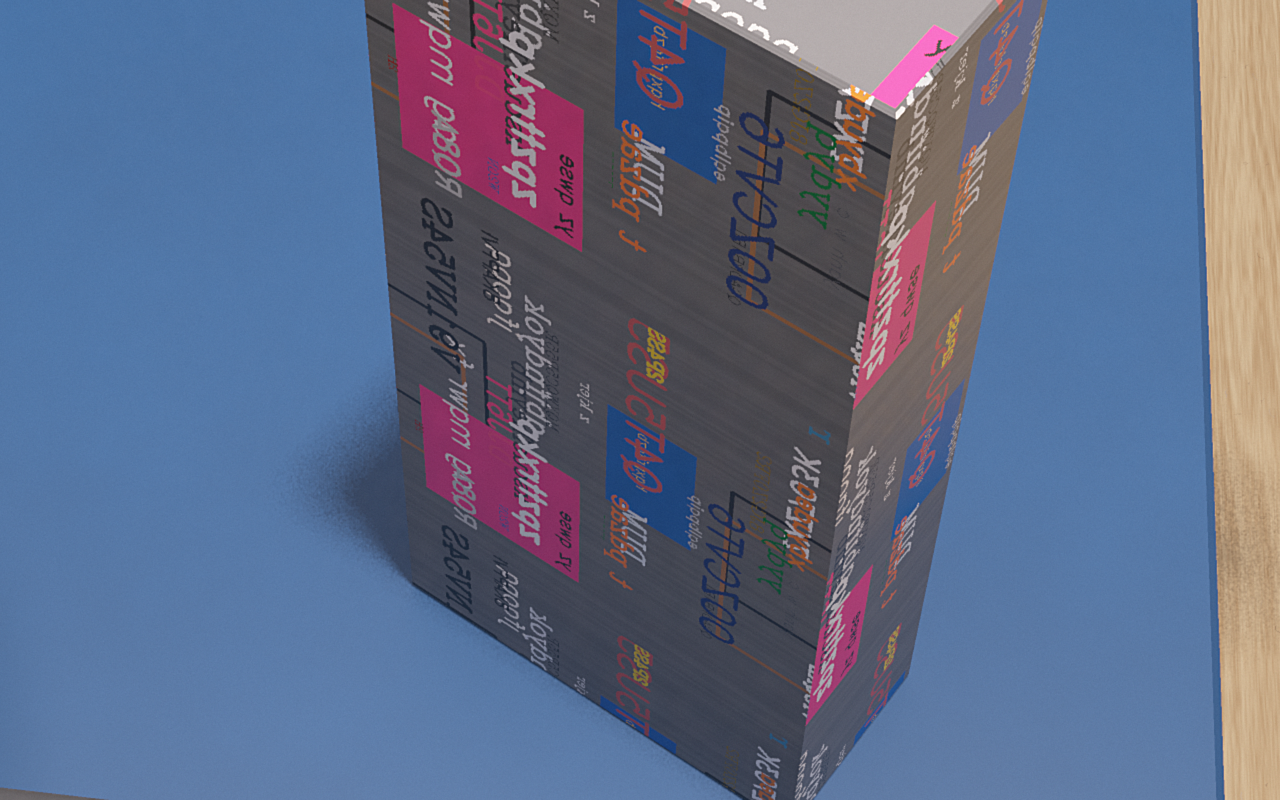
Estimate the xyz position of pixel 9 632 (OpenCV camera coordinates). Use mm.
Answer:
(-118, 43, 513)

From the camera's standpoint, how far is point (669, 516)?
44.1 centimetres

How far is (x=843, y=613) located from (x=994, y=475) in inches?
4.09

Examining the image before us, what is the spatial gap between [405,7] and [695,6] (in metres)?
0.057

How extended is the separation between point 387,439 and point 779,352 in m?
0.168

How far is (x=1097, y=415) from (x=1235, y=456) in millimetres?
892

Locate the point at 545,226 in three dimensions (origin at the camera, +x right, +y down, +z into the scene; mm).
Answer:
(-14, -25, 404)

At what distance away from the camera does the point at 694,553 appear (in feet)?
1.457

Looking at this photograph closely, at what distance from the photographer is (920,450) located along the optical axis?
43.2cm

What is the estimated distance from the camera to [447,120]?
1.313ft

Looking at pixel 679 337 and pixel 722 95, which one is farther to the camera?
pixel 679 337

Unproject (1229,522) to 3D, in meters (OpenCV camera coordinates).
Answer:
(0.298, 0.062, 1.390)

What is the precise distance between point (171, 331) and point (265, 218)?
3.4 centimetres

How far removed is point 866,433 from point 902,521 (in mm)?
50

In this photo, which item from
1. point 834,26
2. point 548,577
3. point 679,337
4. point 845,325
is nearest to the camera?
point 834,26

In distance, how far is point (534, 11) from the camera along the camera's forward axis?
1.208 feet

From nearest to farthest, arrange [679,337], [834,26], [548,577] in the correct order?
[834,26], [679,337], [548,577]

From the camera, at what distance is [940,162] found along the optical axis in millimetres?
362

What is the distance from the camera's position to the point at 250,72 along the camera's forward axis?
1.954 feet

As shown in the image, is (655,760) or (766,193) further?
(655,760)

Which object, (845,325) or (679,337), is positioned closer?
(845,325)

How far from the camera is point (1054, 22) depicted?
2.001ft

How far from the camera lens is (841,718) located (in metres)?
0.482
